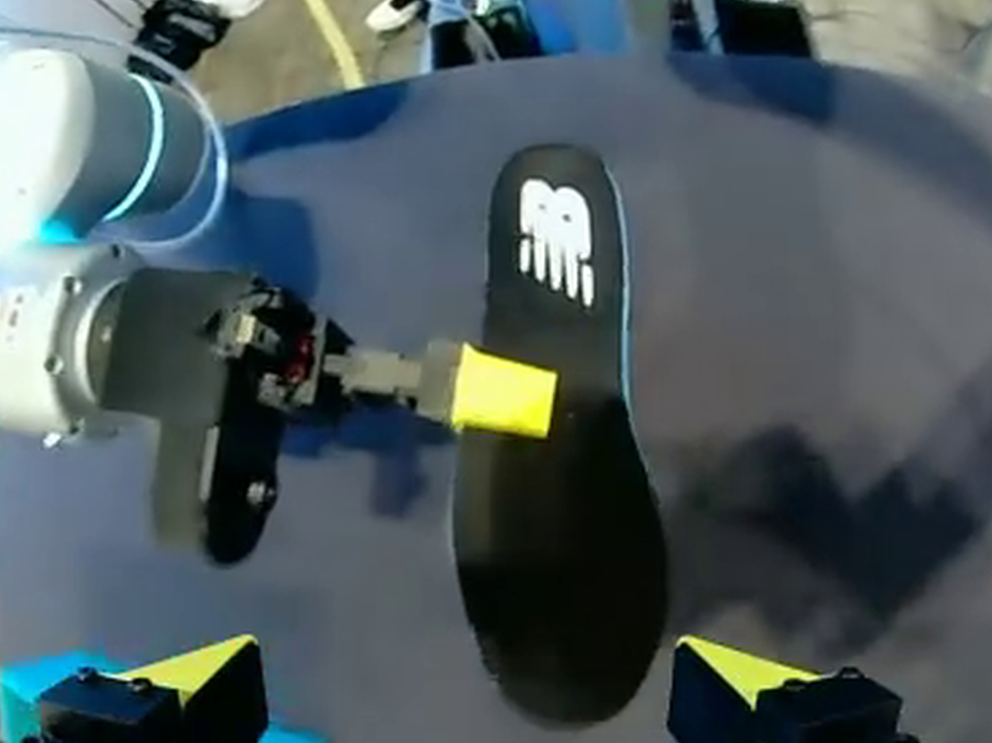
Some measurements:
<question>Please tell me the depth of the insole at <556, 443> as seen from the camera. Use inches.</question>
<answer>8.5 in.</answer>
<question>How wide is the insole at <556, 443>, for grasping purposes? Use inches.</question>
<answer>2.6 in.</answer>
